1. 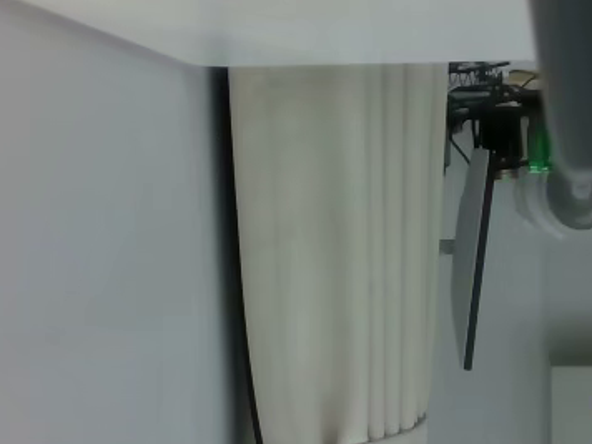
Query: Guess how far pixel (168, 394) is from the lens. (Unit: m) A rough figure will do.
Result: ~0.74 metres
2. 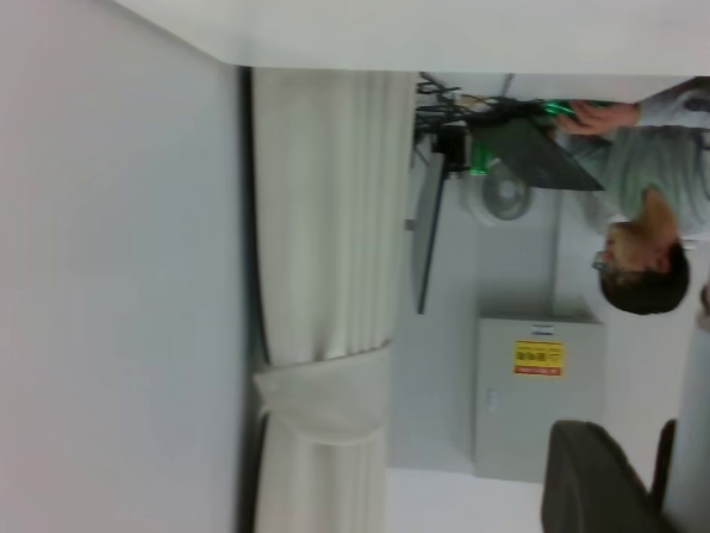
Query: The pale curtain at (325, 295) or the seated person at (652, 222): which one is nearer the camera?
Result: the pale curtain
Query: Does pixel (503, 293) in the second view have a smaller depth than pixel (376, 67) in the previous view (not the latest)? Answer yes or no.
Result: no
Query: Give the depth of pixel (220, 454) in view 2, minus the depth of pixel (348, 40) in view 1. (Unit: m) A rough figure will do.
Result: 0.14 metres
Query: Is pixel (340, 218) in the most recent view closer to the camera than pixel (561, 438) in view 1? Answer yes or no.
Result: yes
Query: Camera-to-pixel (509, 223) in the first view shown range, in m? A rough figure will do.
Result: ~3.53 metres
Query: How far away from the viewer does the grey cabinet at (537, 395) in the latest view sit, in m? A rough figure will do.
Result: ~3.56 metres
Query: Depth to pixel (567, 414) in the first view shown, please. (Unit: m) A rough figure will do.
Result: ~3.49 metres
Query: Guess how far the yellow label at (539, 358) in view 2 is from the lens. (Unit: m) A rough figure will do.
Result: ~3.54 metres
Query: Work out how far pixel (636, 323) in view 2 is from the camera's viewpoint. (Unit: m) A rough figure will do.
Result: ~3.48 metres
